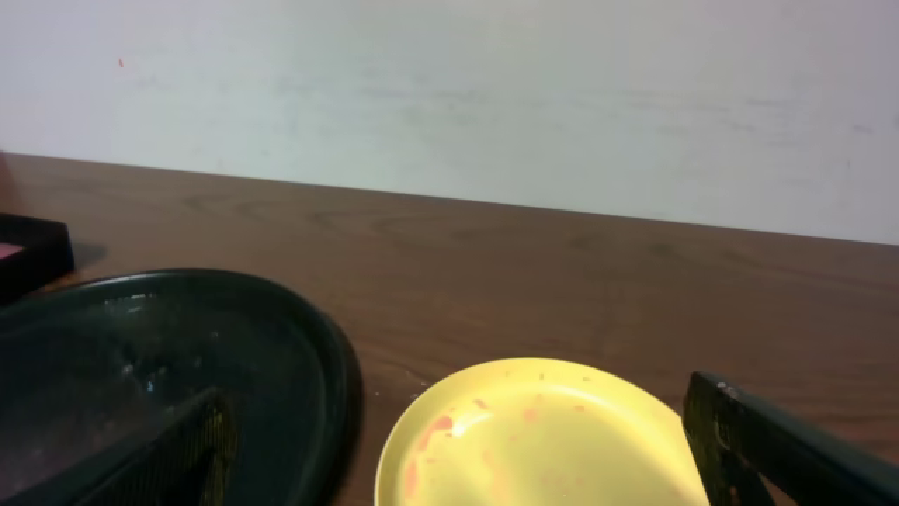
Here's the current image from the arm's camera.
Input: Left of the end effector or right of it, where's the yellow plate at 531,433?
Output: Right.
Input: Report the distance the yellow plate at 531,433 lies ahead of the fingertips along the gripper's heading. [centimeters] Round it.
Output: 15 cm.
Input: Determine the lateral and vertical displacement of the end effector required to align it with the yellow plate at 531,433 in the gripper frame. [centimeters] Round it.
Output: Right 5 cm, down 16 cm.
